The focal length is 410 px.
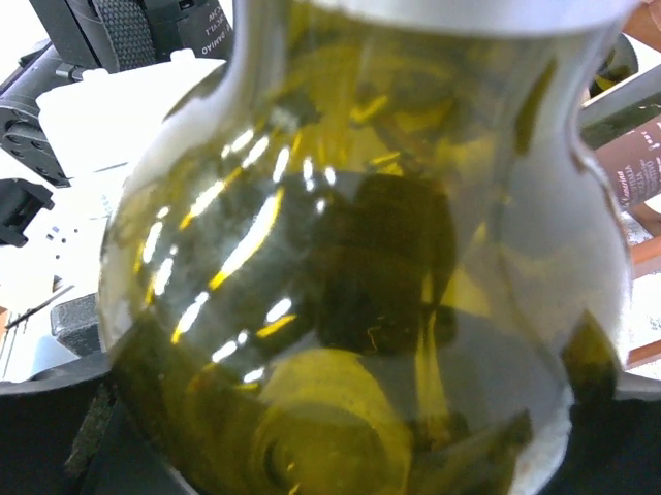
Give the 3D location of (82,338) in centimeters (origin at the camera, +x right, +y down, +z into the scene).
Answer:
(-14.6, 5.0, 23.2)

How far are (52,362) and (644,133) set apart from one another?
1.003m

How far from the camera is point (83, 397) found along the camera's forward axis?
6.2cm

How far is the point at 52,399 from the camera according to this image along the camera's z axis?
0.180 feet

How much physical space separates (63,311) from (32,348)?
0.830 meters

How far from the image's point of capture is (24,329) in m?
0.927

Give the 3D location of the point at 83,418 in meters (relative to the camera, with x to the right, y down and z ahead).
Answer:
(-0.037, 0.025, 0.060)

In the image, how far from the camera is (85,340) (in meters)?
0.234

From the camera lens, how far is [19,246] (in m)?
0.390

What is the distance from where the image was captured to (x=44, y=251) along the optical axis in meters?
0.411

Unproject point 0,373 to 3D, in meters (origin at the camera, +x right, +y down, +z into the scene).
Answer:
(-0.721, 0.263, 0.863)

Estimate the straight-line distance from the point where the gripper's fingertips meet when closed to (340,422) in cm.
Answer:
9.9

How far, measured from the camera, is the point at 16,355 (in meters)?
0.885

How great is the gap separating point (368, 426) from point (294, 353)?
0.013 meters

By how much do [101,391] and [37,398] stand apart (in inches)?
0.67

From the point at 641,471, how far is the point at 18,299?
1.197 meters

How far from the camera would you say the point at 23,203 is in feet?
1.307

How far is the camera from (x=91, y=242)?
0.449 meters

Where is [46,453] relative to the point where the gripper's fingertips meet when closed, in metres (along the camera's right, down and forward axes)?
(-0.039, 0.009, -0.093)
